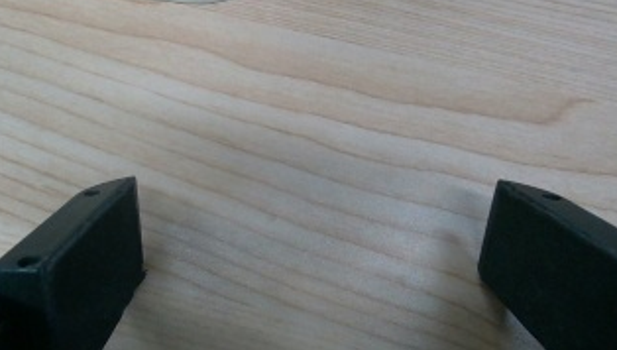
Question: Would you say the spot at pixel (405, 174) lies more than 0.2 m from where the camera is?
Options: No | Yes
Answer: No

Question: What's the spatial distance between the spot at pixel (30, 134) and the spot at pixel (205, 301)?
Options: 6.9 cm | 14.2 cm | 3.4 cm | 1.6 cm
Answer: 6.9 cm

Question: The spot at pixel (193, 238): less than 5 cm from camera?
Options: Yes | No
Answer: No

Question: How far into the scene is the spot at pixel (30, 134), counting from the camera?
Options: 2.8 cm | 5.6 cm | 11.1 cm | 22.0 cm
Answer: 11.1 cm

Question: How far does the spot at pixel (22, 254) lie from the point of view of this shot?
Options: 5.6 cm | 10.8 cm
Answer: 5.6 cm

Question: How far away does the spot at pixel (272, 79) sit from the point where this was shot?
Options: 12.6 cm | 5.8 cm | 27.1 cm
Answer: 12.6 cm

